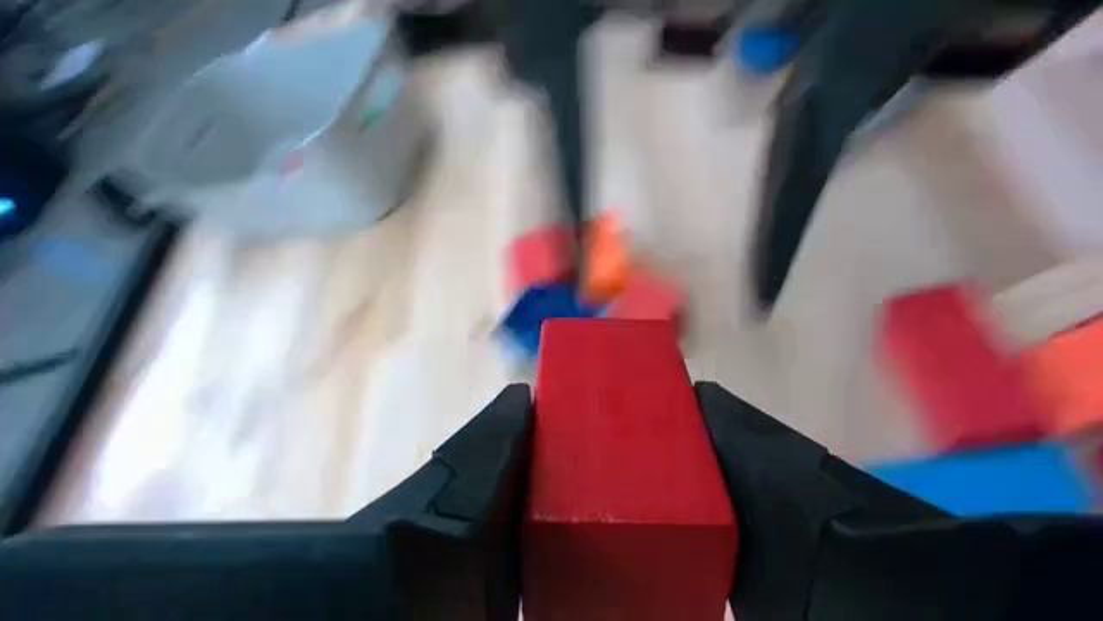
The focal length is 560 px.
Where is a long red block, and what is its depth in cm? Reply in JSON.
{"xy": [623, 466], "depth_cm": 7.9}
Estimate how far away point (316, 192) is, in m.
0.376
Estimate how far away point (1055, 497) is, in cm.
18.2
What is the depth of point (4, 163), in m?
2.699
